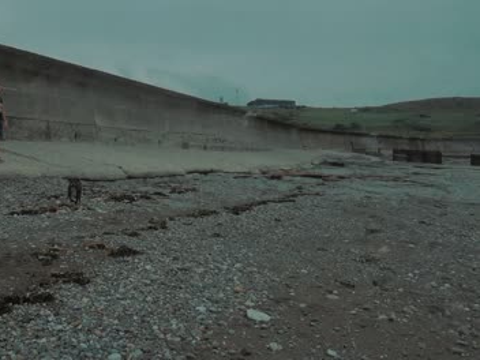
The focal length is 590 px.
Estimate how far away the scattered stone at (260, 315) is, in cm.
453.5
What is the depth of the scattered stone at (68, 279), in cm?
499.6
